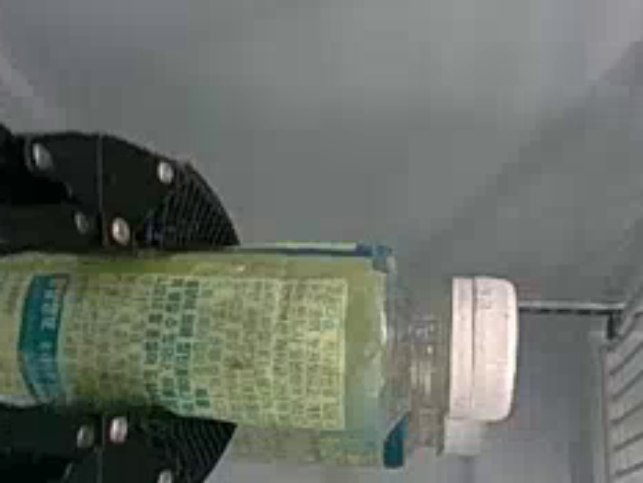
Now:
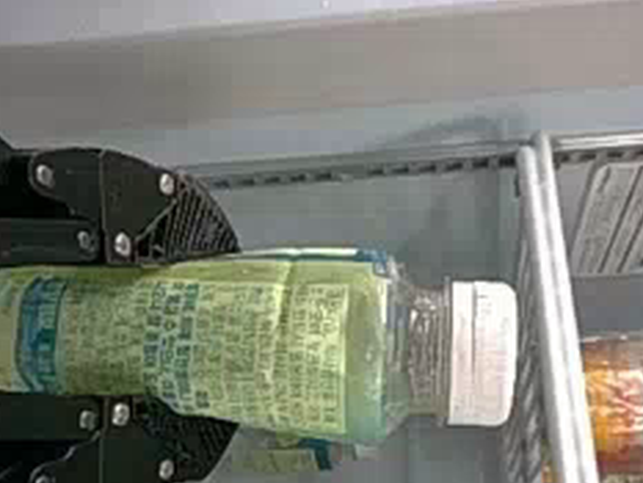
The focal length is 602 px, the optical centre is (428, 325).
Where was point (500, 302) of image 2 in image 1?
moved
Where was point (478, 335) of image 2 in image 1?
moved
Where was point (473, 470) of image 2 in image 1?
[557, 467]
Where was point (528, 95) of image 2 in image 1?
out of view
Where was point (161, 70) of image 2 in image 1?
out of view
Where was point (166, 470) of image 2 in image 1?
on the gripper
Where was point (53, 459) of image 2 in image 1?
on the gripper
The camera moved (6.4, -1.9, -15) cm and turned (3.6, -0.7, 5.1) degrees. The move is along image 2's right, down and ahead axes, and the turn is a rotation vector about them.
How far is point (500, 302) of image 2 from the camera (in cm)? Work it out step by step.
In image 1: it moved, so can't triangulate
Depth by eye ≈ 16.4 cm
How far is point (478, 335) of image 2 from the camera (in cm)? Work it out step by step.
In image 1: it moved, so can't triangulate
Depth by eye ≈ 16.3 cm
